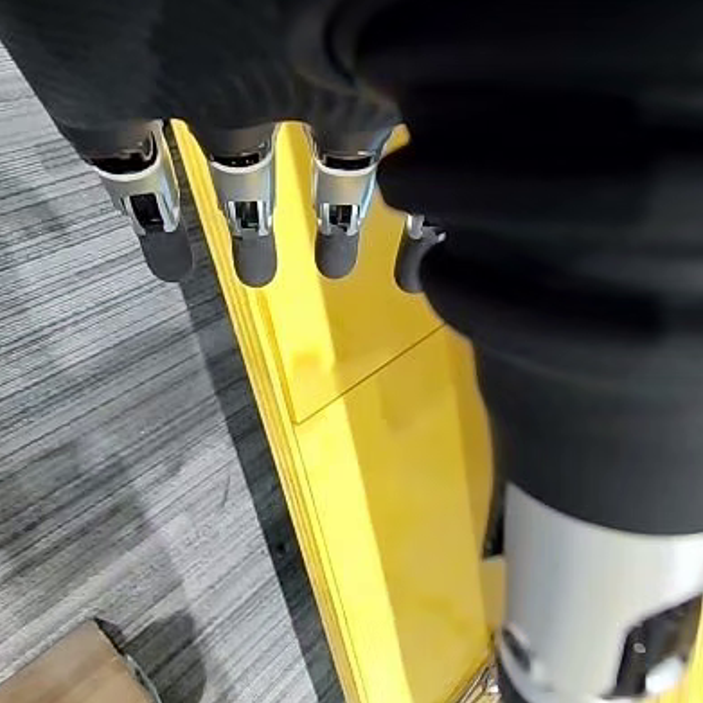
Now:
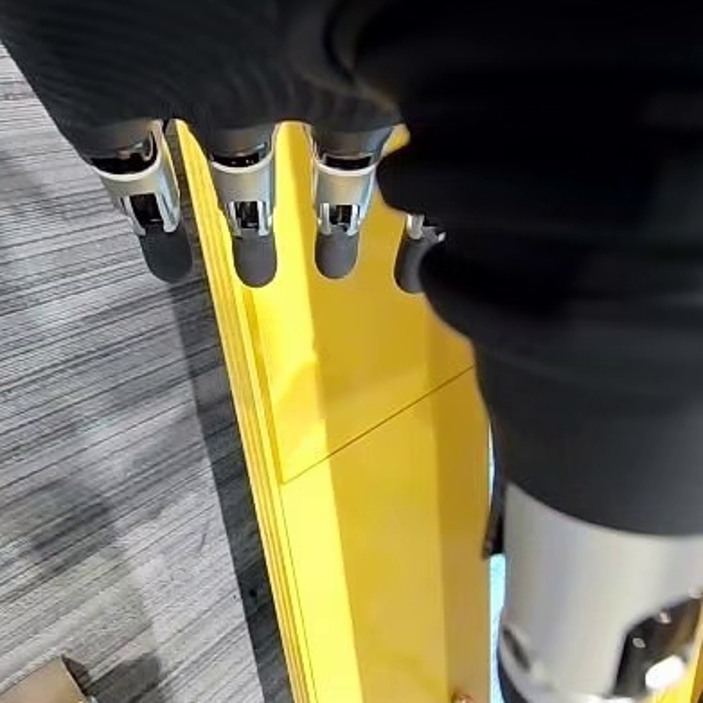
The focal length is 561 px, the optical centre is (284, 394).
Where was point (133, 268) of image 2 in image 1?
[125, 216]
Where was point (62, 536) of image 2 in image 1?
[82, 498]
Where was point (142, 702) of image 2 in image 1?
[180, 659]
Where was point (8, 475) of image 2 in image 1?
[20, 438]
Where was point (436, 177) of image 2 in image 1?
on the gripper
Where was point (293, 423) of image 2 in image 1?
[304, 360]
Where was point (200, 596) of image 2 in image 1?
[228, 551]
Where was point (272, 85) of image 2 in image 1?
on the gripper
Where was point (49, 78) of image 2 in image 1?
on the gripper
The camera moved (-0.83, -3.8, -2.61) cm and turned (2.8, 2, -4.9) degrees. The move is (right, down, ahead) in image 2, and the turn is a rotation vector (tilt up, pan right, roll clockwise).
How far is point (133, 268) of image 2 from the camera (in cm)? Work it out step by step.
Same point in image 1: (125, 216)
Lens distortion: small
Corrected for the turn = (125, 216) rotated by (-2.8, -2, 4.9) degrees = (121, 230)
Disparity in y = 230 - 268 = -38 px
Pixels from centre = 230 - 394 = -164 px
Depth = (focal length * move down - pixels from centre * move ahead) / disparity = (561 * (-3.8) - (-164) * (-2.61)) / (-38) = (-2131.8 - 428.04) / (-38) = -2559.84 / (-38) = 67.4 cm
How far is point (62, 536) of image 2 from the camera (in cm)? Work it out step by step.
Same point in image 1: (82, 498)
Lens distortion: small
Corrected for the turn = (82, 498) rotated by (-2.8, -2, 4.9) degrees = (48, 509)
Disparity in y = 509 - 536 = -27 px
Pixels from centre = 509 - 394 = 115 px
Depth = (focal length * move down - pixels from centre * move ahead) / disparity = (561 * (-3.8) - 115 * (-2.61)) / (-27) = (-2131.8 - (-300.15)) / (-27) = -1831.65 / (-27) = 67.8 cm
